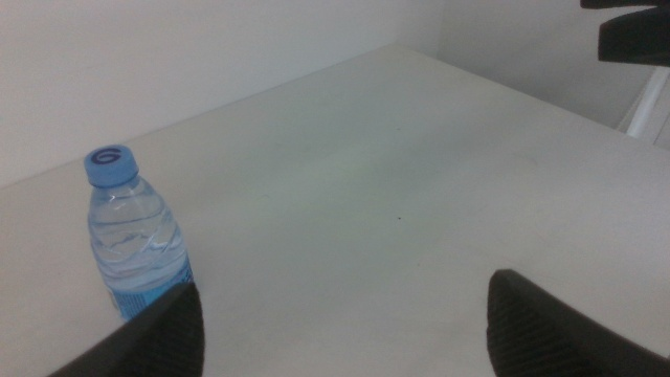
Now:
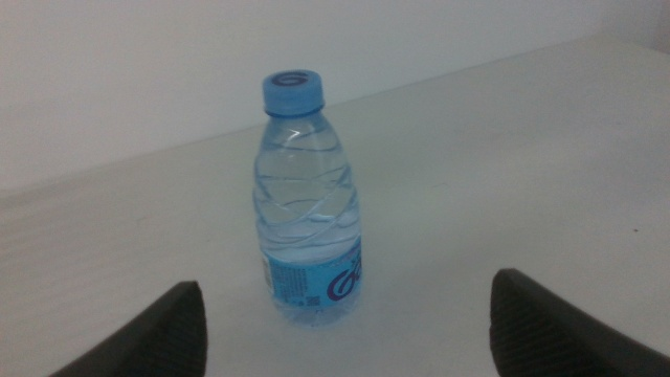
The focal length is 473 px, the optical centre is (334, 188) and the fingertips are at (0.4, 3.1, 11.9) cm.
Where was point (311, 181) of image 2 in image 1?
[138, 222]
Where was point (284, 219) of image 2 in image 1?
[118, 258]
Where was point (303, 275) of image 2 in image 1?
[141, 299]
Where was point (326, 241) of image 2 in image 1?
[163, 263]
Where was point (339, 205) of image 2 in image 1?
[169, 233]
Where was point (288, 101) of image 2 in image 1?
[107, 175]
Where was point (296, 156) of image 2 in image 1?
[121, 207]
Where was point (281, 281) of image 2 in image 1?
[125, 305]
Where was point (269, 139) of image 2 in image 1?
[96, 201]
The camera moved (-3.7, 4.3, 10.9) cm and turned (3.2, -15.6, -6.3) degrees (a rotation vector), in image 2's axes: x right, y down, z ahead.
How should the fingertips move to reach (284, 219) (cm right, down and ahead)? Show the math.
Same point in image 1: (118, 258)
Lens distortion: small
With the camera's turn undone = (118, 258) rotated by (-3.2, 15.6, 6.3) degrees = (251, 263)
Disparity in y = 263 - 219 = 44 px
Pixels from centre = 263 - 188 = 75 px
Depth = (focal length * move down - pixels from centre * move ahead) / disparity = (473 * 4.3 - 75 * 10.9) / 44 = (2033.9 - 817.5) / 44 = 1216.4 / 44 = 27.6 cm
Right of the camera = (x - centre x) * depth / focal length = (284 - 334) * 27.6 / 473 = -2.9 cm
Down from the camera = (y - centre y) * depth / focal length = (219 - 188) * 27.6 / 473 = 1.8 cm
Offset = (right, down, depth) - fingertips = (-2.9, 1.8, 27.6) - (0.4, 3.1, 11.9) = (-3.3, -1.3, 15.7) cm
Between the fingers? no
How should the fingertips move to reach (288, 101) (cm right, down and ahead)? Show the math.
Same point in image 1: (107, 175)
Lens distortion: small
With the camera's turn undone = (107, 175) rotated by (-3.2, 15.6, 6.3) degrees = (251, 186)
Disparity in y = 186 - 101 = 85 px
Pixels from centre = 186 - 188 = -2 px
Depth = (focal length * move down - pixels from centre * move ahead) / disparity = (473 * 4.3 - (-2) * 10.9) / 85 = (2033.9 - (-21.8)) / 85 = 2055.7 / 85 = 24.2 cm
Right of the camera = (x - centre x) * depth / focal length = (288 - 334) * 24.2 / 473 = -2.4 cm
Down from the camera = (y - centre y) * depth / focal length = (101 - 188) * 24.2 / 473 = -4.5 cm
Offset = (right, down, depth) - fingertips = (-2.4, -4.5, 24.2) - (0.4, 3.1, 11.9) = (-2.8, -7.6, 12.3) cm
Between the fingers? no
